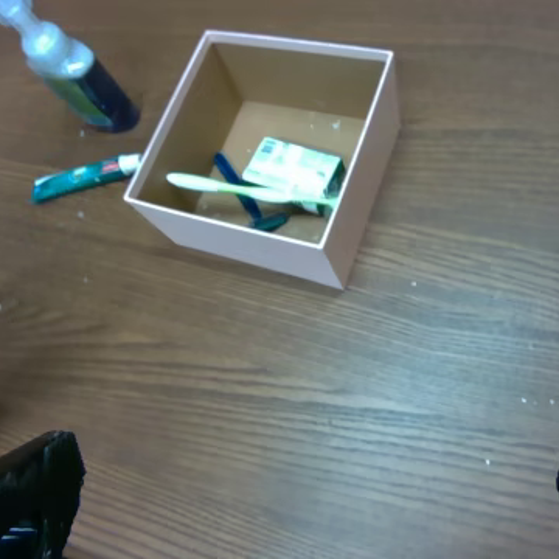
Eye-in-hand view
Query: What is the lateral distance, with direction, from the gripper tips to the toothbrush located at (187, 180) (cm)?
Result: left 12.0 centimetres
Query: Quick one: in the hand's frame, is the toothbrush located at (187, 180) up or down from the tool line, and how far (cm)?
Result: down 4.2 centimetres
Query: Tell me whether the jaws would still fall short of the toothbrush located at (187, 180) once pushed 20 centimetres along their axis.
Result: yes
